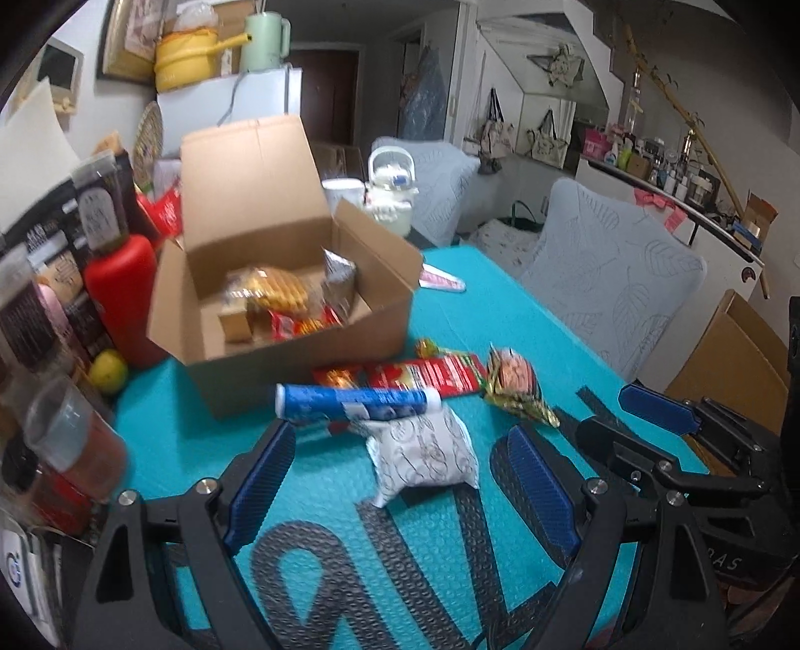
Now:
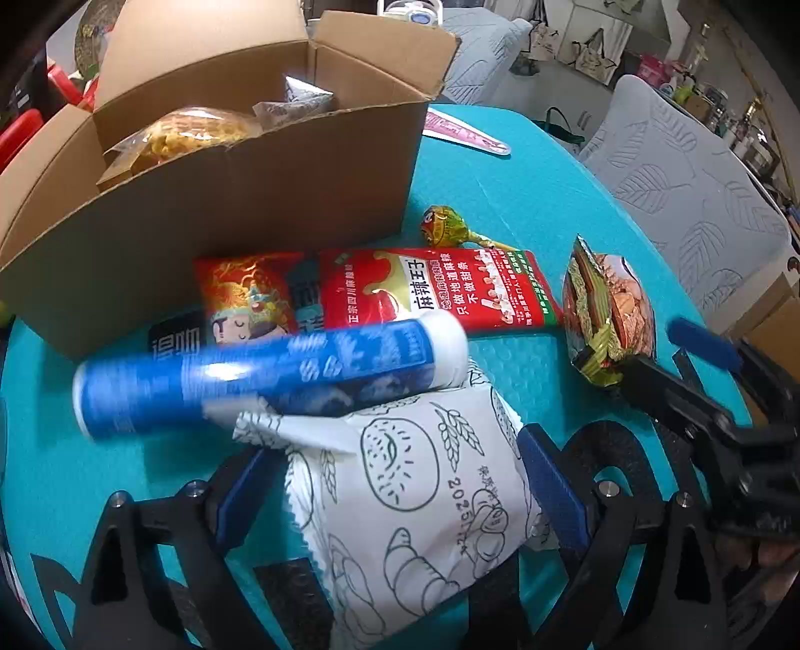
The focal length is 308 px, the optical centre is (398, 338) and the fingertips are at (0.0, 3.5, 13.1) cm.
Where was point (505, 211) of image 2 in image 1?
[460, 330]
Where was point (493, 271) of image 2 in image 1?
[452, 367]
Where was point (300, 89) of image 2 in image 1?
[334, 260]
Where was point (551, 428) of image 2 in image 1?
[486, 434]
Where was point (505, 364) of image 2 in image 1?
[460, 408]
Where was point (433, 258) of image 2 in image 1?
[421, 364]
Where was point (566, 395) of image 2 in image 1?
[494, 418]
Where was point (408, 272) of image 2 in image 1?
[410, 372]
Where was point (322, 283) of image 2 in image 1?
[370, 379]
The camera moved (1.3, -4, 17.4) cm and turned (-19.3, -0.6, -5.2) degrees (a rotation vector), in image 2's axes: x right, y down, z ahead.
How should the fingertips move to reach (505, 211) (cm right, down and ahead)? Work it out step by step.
Same point in image 1: (460, 330)
Lens distortion: too large to triangulate
Depth by eye ≈ 20.7 cm
Right of the camera ≈ 8.0 cm
Down from the camera ≈ -9.6 cm
Offset = (right, down, depth) - fingertips = (8.0, -9.6, 20.7) - (0.0, 3.5, 13.1) = (8.0, -13.1, 7.6) cm
Between the fingers? no
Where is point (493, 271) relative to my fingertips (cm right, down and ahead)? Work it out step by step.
Same point in image 1: (452, 367)
Lens distortion: too large to triangulate
Depth by eye ≈ 16.0 cm
Right of the camera ≈ 5.2 cm
Down from the camera ≈ -3.7 cm
Offset = (right, down, depth) - fingertips = (5.2, -3.7, 16.0) - (0.0, 3.5, 13.1) = (5.2, -7.2, 2.9) cm
Between the fingers? no
